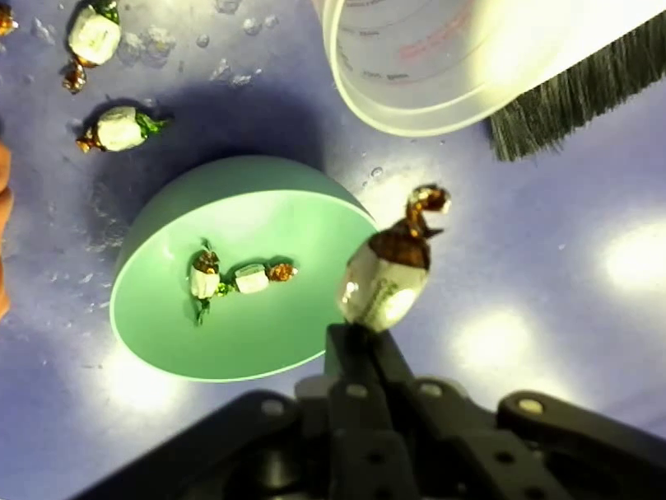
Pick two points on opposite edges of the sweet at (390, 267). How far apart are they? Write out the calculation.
Real span ≈ 3.9 cm
Opposite edges: (353, 322), (445, 190)
Span in the image = √((445 − 353)² + (322 − 190)²) = 161 px
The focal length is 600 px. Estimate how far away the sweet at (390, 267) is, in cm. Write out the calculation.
Distance from the camera = focal length × real span / span in the image = 600 × 3.9 / 161 = 14.5 cm
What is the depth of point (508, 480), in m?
0.09
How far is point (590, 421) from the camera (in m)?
0.12
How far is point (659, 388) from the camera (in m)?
0.74
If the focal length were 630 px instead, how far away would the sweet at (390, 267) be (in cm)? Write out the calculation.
Distance from the camera = focal length × real span / span in the image = 630 × 3.9 / 161 = 15.3 cm
